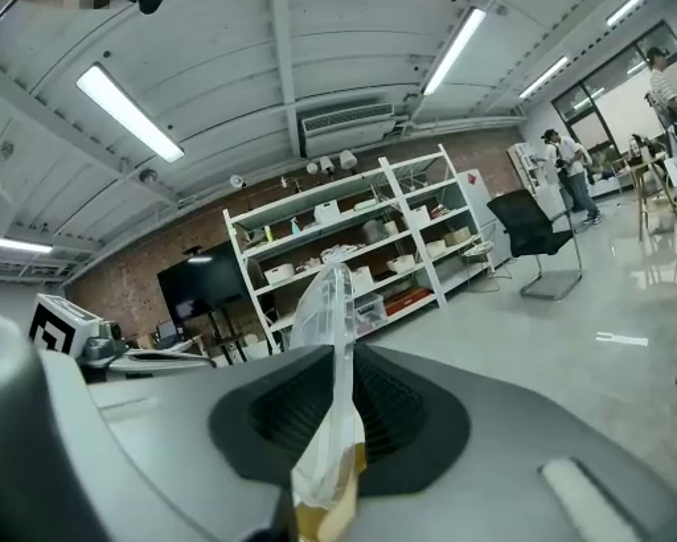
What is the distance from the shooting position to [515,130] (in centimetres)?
299.3

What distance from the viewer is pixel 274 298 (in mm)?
2513

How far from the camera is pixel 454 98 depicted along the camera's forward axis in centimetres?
229.5

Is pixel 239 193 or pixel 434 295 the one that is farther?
pixel 239 193

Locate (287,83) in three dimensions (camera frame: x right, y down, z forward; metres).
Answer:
(-0.481, -1.651, 1.304)

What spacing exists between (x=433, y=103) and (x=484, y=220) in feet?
6.831

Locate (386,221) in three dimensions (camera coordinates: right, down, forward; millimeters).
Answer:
(677, -690, 2673)

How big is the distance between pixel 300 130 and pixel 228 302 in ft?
7.624

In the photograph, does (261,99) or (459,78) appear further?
(459,78)

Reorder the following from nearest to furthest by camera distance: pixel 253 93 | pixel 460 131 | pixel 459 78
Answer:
pixel 253 93, pixel 459 78, pixel 460 131

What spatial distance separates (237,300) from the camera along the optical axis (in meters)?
2.168

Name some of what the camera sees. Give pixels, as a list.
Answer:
- bag (327, 315)

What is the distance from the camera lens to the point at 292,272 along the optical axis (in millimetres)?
2102

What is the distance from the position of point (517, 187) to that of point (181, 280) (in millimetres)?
5894

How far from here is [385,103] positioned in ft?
6.508

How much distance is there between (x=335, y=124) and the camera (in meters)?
2.025

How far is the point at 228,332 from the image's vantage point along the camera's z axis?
8.044 ft

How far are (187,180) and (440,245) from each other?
11.551 ft
